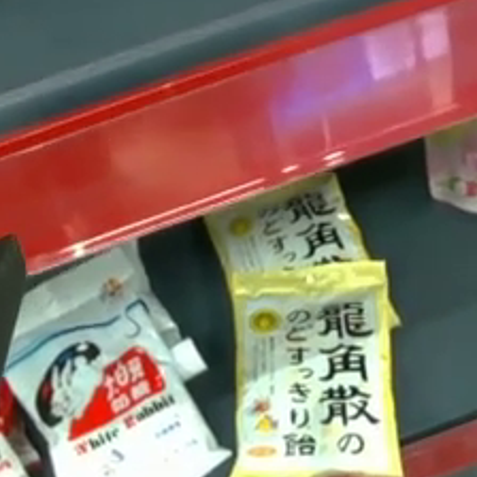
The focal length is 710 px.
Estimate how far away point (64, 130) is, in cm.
19.4
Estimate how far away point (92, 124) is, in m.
0.19
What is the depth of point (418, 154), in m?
0.70
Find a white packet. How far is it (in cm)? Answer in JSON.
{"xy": [92, 375], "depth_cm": 57.6}
